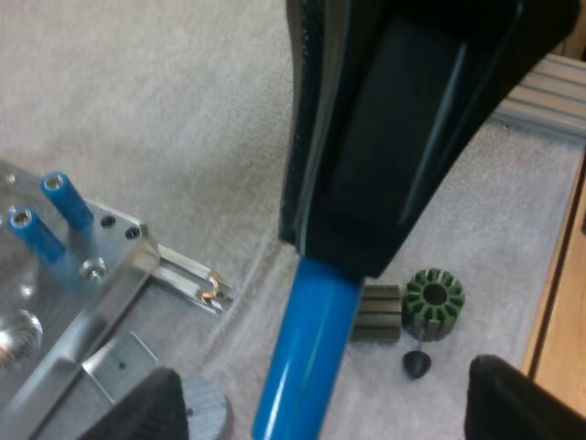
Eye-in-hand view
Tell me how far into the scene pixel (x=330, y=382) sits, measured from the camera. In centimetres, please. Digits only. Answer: 13.9
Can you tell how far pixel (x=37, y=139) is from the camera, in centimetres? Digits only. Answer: 52.5
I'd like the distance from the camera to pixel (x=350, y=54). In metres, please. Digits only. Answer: 0.108
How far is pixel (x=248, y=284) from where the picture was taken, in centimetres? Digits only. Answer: 43.5
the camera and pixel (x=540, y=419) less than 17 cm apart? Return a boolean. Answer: true
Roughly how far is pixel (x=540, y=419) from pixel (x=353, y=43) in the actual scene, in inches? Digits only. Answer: 2.8
